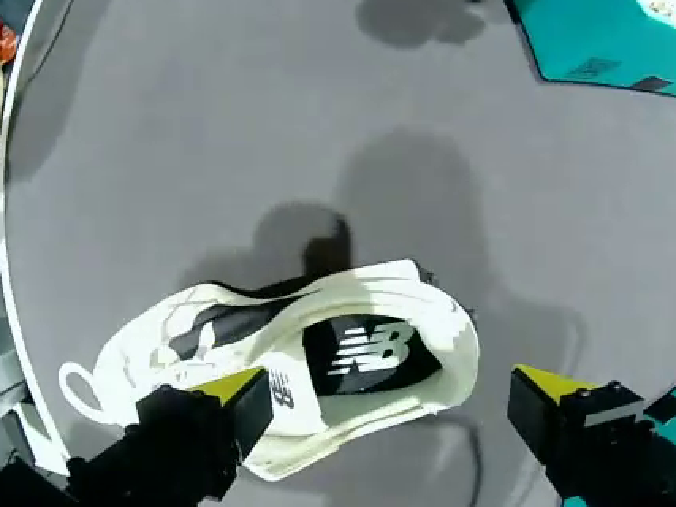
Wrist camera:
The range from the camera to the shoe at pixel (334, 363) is 211 millimeters.
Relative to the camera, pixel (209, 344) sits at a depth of 181 millimeters.
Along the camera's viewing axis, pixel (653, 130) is 236 millimeters out.
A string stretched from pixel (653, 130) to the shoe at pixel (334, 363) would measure 417 millimeters.
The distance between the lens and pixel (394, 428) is 256 millimeters.
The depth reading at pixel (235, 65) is 245 millimeters.
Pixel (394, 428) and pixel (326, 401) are 97 millimeters apart.
